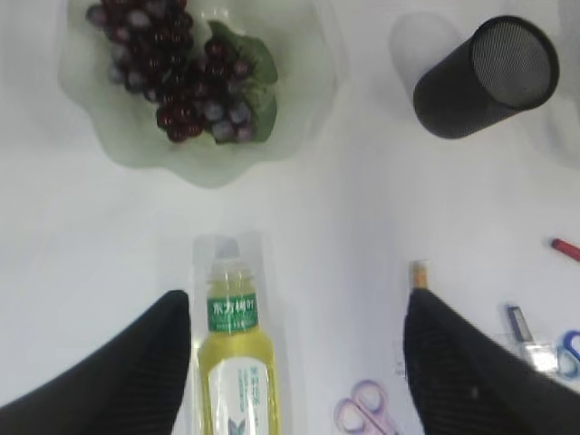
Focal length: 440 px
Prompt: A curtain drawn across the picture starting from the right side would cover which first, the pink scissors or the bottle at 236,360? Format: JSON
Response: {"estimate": "the pink scissors"}

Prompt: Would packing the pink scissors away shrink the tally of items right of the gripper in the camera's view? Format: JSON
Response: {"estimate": "yes"}

